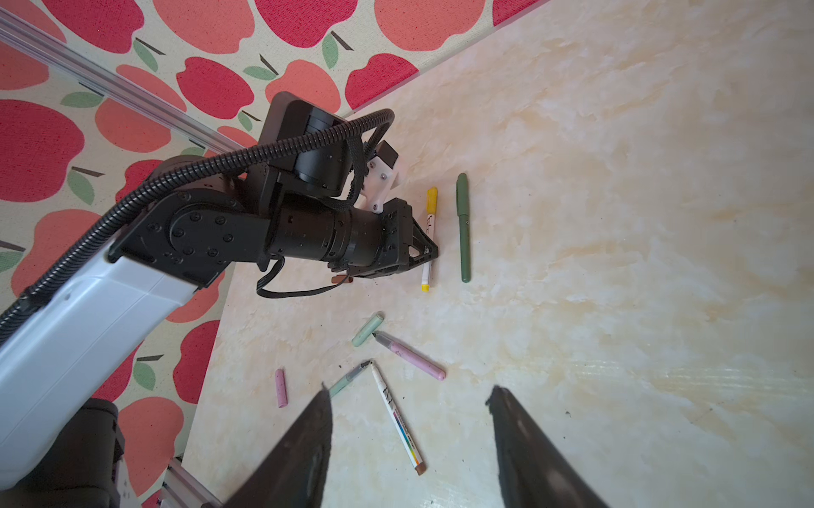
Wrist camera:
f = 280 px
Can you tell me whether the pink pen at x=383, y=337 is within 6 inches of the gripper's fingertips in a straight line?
no
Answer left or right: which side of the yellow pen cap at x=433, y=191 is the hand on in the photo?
left
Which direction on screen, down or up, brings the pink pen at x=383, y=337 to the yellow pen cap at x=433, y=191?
up
